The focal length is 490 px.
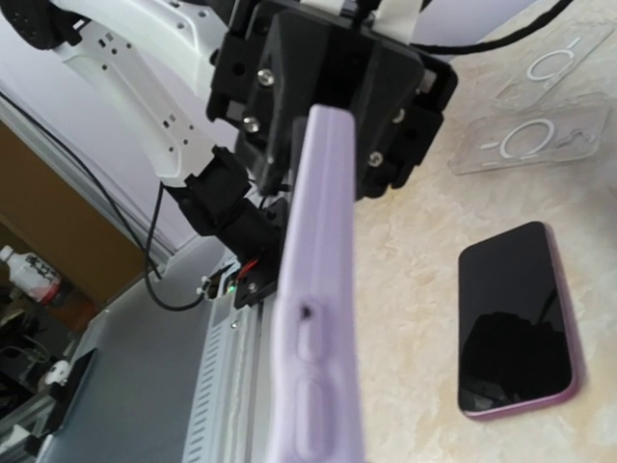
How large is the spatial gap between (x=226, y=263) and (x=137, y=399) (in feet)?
0.72

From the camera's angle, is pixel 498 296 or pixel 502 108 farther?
pixel 502 108

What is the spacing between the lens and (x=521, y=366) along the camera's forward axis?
0.870ft

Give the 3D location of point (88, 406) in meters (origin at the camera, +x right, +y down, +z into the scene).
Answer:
(-0.319, 0.258, 0.669)

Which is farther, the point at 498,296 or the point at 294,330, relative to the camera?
the point at 498,296

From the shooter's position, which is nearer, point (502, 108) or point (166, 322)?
point (502, 108)

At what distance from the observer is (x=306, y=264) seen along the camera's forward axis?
7.6cm

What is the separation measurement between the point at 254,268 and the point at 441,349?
309mm

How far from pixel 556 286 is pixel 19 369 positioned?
3.65 metres

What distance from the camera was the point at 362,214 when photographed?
0.53 m

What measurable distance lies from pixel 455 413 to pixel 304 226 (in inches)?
9.74

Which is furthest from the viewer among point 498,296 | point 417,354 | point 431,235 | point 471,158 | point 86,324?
point 86,324

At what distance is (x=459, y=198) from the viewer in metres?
0.43

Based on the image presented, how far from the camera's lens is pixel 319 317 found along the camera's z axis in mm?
68

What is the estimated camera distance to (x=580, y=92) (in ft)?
1.36

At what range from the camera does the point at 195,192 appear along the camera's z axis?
0.54 metres

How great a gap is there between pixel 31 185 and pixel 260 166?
1.53 m

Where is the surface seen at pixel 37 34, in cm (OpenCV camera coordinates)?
(-24.0, -17.8, 39.3)

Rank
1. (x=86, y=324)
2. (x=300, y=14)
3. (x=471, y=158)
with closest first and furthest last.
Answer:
(x=300, y=14) < (x=471, y=158) < (x=86, y=324)

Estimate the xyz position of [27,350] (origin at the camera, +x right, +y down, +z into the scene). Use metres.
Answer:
(-1.950, 0.838, 3.147)

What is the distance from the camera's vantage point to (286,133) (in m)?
0.15

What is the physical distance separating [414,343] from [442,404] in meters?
0.06

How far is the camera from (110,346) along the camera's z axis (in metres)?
0.78
